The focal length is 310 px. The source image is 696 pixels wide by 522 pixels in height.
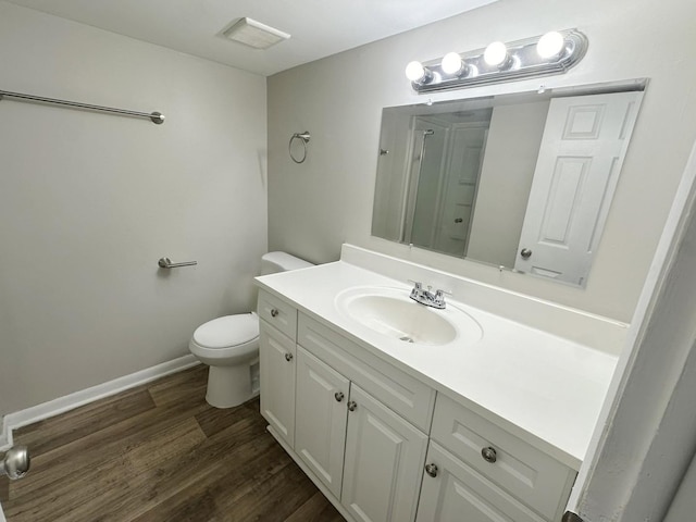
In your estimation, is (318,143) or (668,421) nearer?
(668,421)

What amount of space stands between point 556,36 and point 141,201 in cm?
204

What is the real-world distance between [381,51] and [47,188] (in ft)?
5.69

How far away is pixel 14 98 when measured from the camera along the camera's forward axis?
1.35 metres

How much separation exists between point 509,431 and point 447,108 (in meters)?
1.18

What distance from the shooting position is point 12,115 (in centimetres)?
136

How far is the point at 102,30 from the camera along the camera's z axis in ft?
4.90

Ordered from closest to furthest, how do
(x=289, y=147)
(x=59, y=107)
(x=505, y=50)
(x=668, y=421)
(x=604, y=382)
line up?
(x=668, y=421) < (x=604, y=382) < (x=505, y=50) < (x=59, y=107) < (x=289, y=147)

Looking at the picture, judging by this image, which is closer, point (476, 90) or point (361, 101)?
point (476, 90)

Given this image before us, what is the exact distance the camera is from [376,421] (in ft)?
3.36

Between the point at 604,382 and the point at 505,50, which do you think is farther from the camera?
the point at 505,50

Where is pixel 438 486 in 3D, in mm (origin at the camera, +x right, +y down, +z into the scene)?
(255, 635, 868)

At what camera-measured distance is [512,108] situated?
1.13 m

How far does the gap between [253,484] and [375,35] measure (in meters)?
2.12

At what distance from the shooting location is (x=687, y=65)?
2.68 ft

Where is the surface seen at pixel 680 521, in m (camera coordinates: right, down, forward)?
(0.28, 0.22, 0.26)

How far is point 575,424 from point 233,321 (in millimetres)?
1749

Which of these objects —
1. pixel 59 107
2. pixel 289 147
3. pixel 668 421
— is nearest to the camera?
pixel 668 421

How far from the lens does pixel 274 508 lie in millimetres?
1313

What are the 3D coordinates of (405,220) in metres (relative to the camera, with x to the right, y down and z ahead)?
(0.28, -0.20, 1.52)

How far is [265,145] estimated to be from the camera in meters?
2.22

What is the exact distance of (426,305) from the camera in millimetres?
1285

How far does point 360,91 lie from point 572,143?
997 mm
